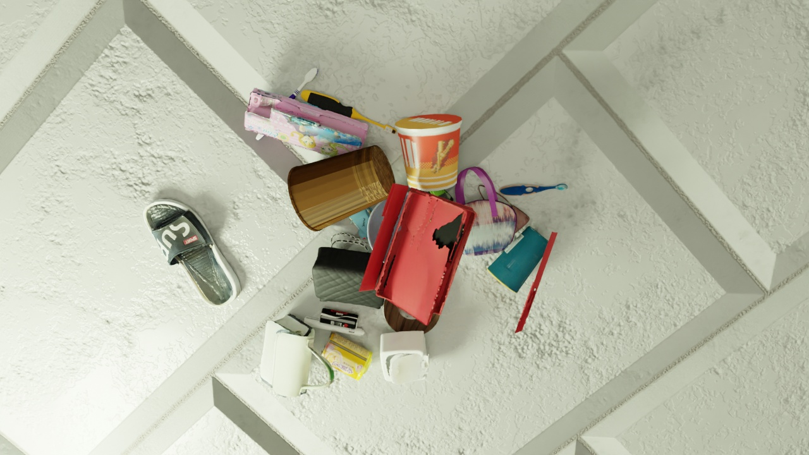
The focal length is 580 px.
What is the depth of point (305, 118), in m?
1.073
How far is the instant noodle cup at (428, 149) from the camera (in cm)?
109.6
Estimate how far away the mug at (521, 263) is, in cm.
116.1
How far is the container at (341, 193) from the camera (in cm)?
109.5
